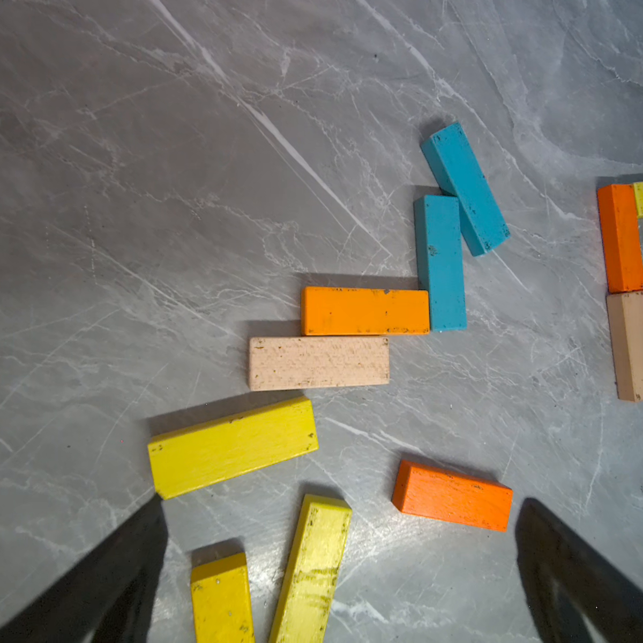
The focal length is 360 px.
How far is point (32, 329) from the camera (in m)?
0.183
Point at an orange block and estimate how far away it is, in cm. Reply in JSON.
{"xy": [439, 494], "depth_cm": 24.0}
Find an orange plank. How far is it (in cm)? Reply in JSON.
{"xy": [618, 210], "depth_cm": 31.7}
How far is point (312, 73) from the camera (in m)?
0.242
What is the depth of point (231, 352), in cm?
21.5
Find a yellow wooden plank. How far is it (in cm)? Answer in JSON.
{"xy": [222, 604], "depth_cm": 19.2}
